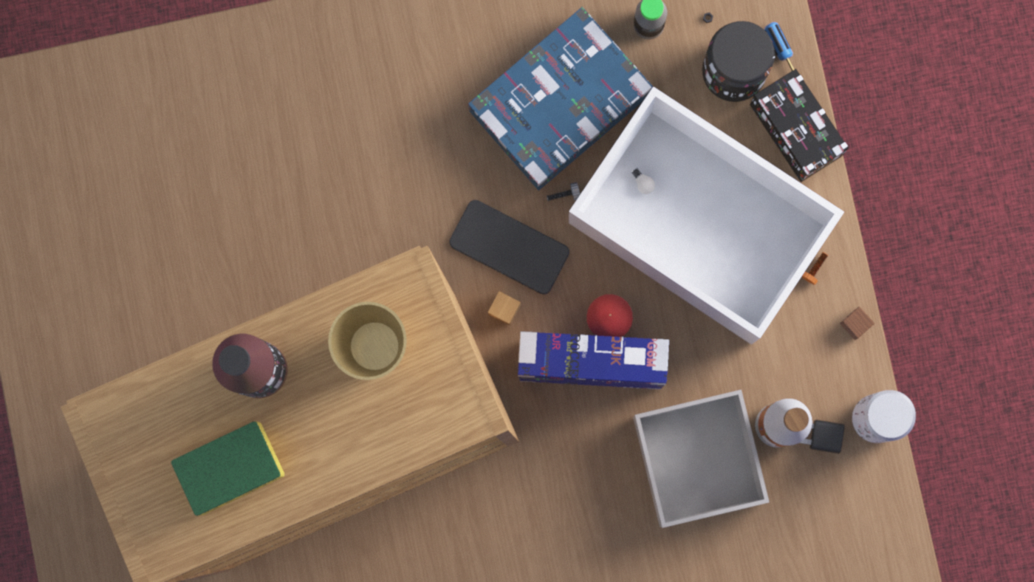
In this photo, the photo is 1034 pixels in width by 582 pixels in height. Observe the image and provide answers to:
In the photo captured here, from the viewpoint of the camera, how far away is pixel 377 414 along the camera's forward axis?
7.200 ft

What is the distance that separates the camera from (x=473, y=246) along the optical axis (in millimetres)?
2777

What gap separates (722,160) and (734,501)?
466 mm

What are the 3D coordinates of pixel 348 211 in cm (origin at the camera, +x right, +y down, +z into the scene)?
(-23.2, -11.0, 279.3)

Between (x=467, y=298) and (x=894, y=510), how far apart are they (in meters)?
0.647

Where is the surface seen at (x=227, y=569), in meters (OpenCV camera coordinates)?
(-0.383, 0.368, 2.679)

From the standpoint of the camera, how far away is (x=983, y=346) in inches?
140.32

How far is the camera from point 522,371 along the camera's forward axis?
8.570 ft

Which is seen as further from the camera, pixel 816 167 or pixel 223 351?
pixel 816 167

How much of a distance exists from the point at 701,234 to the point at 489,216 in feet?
0.958

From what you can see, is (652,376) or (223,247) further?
(223,247)

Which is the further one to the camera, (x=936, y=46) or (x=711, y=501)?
(x=936, y=46)

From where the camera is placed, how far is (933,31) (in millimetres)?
3621

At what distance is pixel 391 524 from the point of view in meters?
2.751

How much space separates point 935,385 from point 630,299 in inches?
38.95

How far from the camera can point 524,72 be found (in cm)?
274.5

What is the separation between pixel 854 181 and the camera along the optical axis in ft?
11.803
